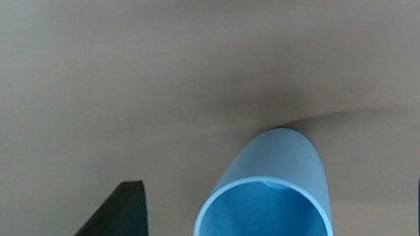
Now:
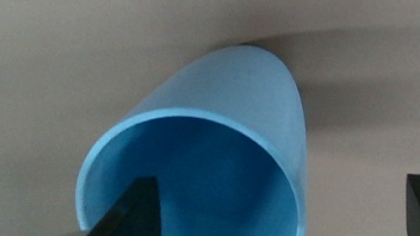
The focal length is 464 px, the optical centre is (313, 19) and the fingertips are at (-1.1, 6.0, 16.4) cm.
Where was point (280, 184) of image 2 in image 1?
[316, 221]
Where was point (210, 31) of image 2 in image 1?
[253, 119]
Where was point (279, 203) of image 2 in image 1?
[316, 233]
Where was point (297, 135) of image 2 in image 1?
[323, 188]
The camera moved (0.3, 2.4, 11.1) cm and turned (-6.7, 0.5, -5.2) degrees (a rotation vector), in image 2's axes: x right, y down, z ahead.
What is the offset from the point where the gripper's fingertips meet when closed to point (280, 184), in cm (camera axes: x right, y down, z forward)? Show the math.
Same point in image 1: (316, 221)
Lens distortion: small, but the shift is too small to rely on once the turn is undone
Depth: about 19.9 cm
Right of the camera = (x - centre x) * depth / focal length = (280 - 313) * 19.9 / 464 = -1.4 cm
Down from the camera = (y - centre y) * depth / focal length = (184 - 19) * 19.9 / 464 = 7.1 cm
Offset = (right, down, depth) - fingertips = (-1.4, 7.1, 19.9) - (-1.1, 6.0, 16.4) = (-0.3, 1.1, 3.5) cm
Is that point where the fingertips would close? no
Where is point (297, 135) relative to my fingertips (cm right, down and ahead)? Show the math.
Same point in image 1: (323, 188)
Lens distortion: small
With the camera's turn undone = (323, 188) rotated by (6.7, -0.5, 5.2) degrees = (306, 129)
Disparity in x = 306 - 297 = 9 px, too small to triangulate
Depth: about 17.7 cm
Right of the camera = (x - centre x) * depth / focal length = (297 - 313) * 17.7 / 464 = -0.6 cm
Down from the camera = (y - centre y) * depth / focal length = (135 - 19) * 17.7 / 464 = 4.4 cm
Offset = (right, down, depth) - fingertips = (-0.6, 4.4, 17.7) - (-1.1, 6.0, 16.4) = (0.5, -1.6, 1.3) cm
Is that point where the fingertips would close? maybe
